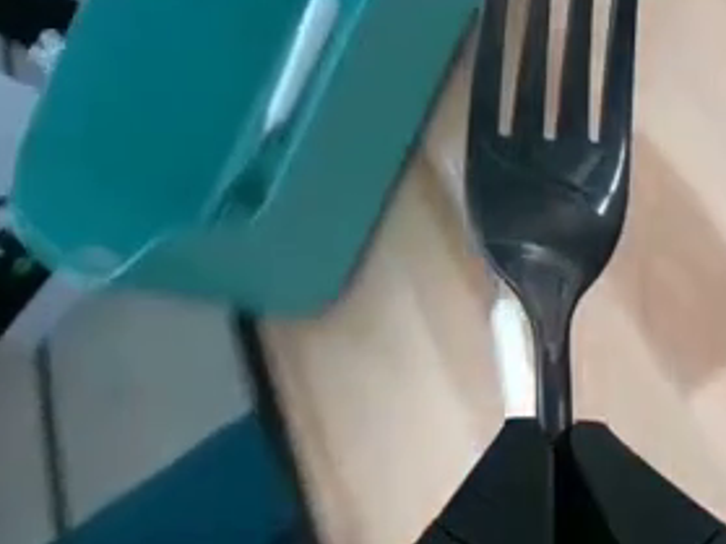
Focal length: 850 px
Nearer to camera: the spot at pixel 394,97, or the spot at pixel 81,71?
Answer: Checking the spot at pixel 394,97 against the spot at pixel 81,71, the one with less depth is the spot at pixel 394,97.
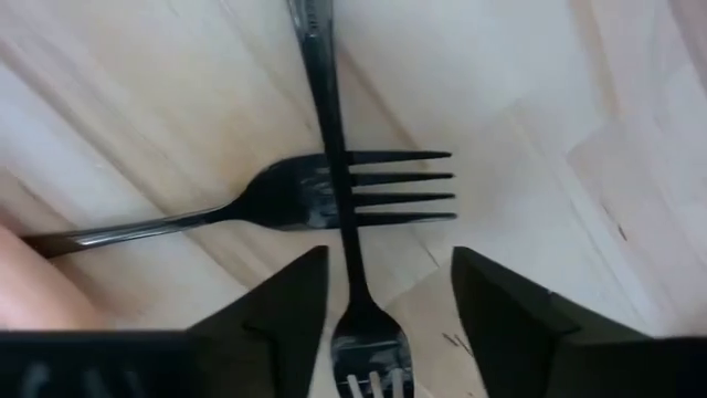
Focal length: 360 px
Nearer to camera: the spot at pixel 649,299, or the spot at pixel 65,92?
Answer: Checking the spot at pixel 649,299 against the spot at pixel 65,92, the one with less depth is the spot at pixel 65,92.
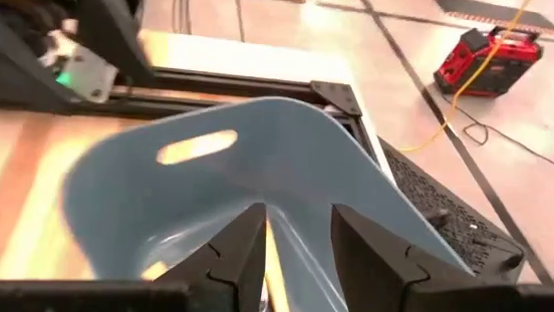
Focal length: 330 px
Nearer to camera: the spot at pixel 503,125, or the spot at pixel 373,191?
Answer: Checking the spot at pixel 503,125 against the spot at pixel 373,191, the one with less depth is the spot at pixel 373,191.
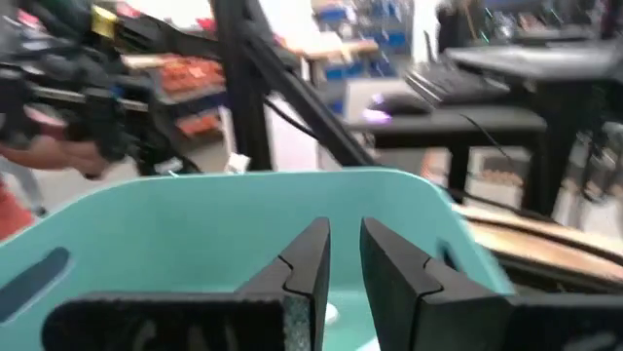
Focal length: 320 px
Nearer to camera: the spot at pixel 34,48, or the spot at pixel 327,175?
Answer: Checking the spot at pixel 34,48 against the spot at pixel 327,175, the one with less depth is the spot at pixel 327,175.
